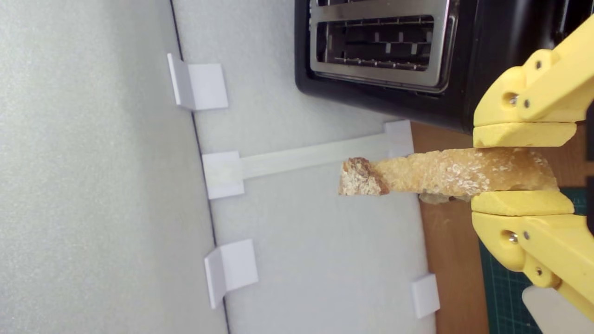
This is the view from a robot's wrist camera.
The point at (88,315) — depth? About 30.6 cm
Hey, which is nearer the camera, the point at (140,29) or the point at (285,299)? The point at (140,29)
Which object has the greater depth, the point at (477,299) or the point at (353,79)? The point at (477,299)
